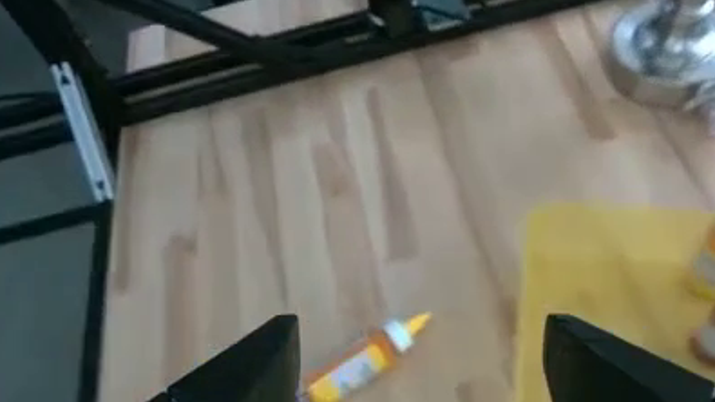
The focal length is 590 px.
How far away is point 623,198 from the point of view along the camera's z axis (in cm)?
54.4

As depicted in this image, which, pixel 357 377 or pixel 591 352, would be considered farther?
pixel 357 377

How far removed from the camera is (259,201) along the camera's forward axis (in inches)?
24.73

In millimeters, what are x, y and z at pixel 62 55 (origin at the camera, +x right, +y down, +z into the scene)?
(-315, -155, 650)

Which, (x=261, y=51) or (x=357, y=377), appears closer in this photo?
(x=357, y=377)

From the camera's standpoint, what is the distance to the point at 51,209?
6.162 feet

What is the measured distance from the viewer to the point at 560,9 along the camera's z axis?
707mm

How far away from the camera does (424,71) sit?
0.695 m

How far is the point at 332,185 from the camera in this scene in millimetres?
622

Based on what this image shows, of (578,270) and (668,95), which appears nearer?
(578,270)

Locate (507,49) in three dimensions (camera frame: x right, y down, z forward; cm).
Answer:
(17.5, -17.4, 68.8)

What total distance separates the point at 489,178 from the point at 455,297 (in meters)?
0.136

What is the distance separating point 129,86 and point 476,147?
0.440m

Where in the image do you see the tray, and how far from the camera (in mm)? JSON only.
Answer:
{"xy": [598, 277], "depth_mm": 502}

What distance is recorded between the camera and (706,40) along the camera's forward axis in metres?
0.575

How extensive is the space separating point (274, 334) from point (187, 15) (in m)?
0.616

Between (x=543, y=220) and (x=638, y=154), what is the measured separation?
0.529ft

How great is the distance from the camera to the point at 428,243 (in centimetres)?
55.7
